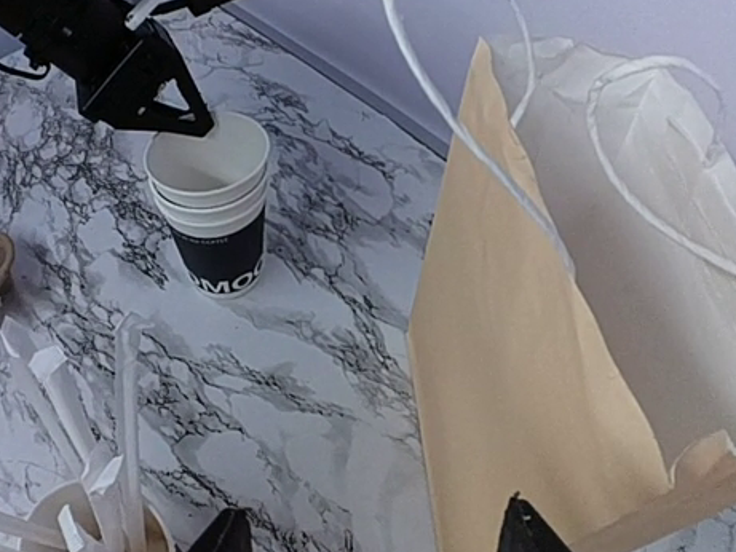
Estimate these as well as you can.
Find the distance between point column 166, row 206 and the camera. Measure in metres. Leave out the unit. 0.36
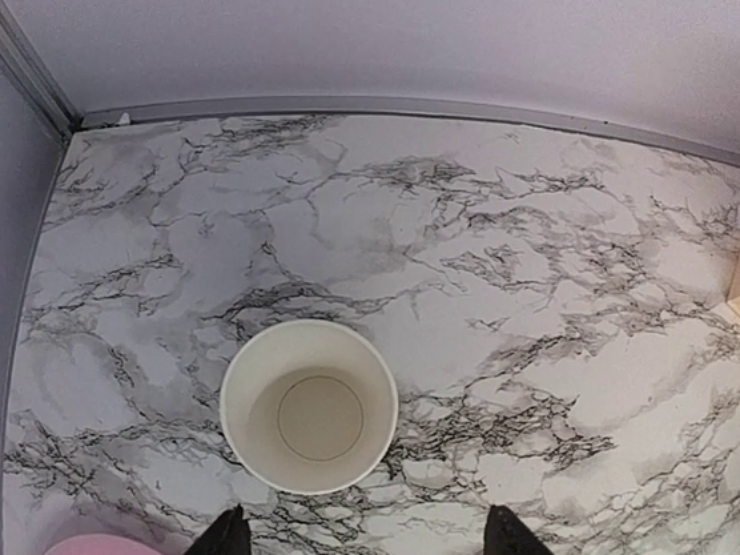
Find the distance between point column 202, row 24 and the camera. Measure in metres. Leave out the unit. 0.36
